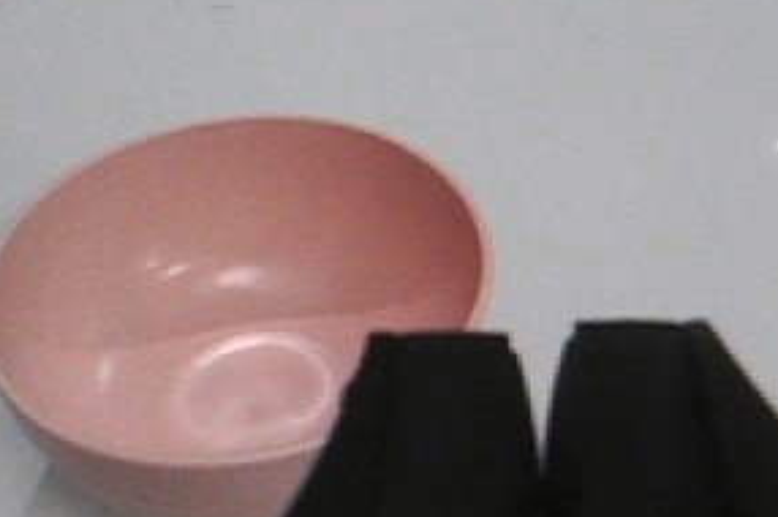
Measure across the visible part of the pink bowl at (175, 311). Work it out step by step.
Actual span: about 13.1 cm
Edge pixels: (52, 458), (382, 137)
Span in pixels = sqrt((382 - 52)^2 + (458 - 137)^2) = 460 px
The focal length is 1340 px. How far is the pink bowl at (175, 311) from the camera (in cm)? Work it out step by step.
Depth = focal length * actual span / span in pixels = 1340 * 13.1 / 460 = 38.2 cm
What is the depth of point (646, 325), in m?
0.119
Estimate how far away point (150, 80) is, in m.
0.525
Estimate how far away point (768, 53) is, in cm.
55.8
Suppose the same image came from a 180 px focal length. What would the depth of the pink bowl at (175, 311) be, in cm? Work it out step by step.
Depth = focal length * actual span / span in pixels = 180 * 13.1 / 460 = 5.1 cm
